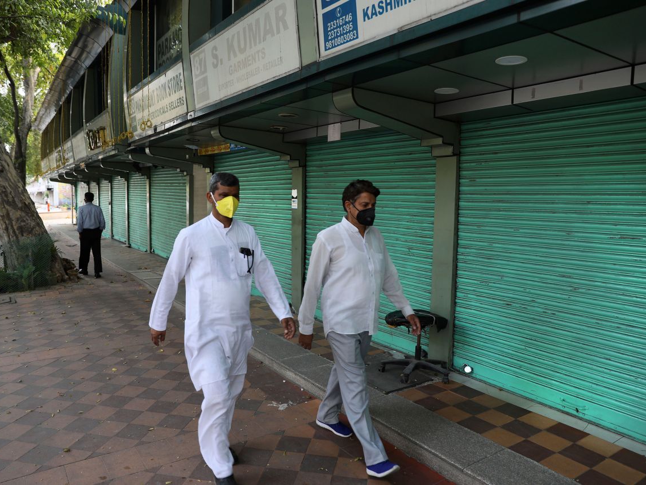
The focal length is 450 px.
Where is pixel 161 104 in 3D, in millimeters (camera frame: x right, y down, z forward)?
(-2881, -2456, 7990)

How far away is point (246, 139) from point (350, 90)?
298 centimetres

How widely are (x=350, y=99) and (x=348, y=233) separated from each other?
4.61ft

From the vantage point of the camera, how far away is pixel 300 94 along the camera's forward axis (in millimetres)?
4449

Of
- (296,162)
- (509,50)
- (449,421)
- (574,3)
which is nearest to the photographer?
(574,3)

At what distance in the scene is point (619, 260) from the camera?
11.8 ft

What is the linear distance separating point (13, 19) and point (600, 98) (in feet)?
43.7

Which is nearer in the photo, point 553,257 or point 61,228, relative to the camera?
point 553,257

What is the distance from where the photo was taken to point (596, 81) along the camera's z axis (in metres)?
3.39

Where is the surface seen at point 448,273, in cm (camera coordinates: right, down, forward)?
(131, 33, 479)

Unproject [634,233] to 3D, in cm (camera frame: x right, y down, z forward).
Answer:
(237, -7, 351)

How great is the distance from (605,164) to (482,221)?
1190 millimetres

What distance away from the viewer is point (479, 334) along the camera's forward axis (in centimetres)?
465

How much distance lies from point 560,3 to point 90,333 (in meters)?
6.52

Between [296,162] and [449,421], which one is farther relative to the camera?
[296,162]

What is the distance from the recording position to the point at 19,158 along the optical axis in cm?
1651

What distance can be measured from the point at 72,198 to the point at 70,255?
1973 cm

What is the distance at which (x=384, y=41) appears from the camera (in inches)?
128

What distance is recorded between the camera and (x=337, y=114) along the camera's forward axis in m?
5.44

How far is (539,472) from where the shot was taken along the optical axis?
2965mm

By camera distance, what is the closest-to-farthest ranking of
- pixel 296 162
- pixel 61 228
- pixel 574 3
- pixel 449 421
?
pixel 574 3
pixel 449 421
pixel 296 162
pixel 61 228

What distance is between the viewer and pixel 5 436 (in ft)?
11.6

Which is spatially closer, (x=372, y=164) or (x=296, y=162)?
(x=372, y=164)
